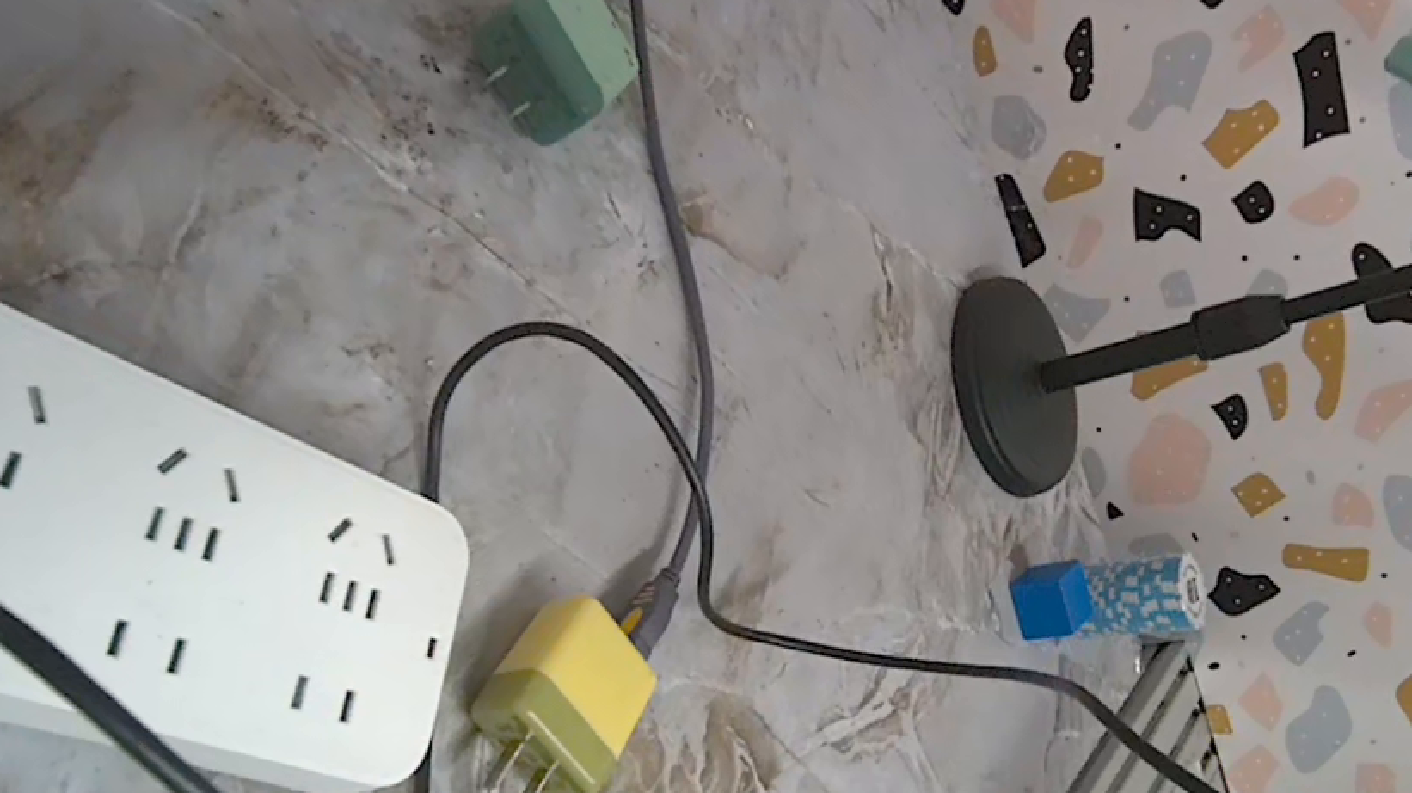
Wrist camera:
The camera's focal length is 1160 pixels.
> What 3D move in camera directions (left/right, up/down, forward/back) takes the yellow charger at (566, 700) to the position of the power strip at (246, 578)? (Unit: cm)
6.0 to the left; 3.8 up; 7.1 back
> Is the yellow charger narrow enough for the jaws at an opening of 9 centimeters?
Yes.
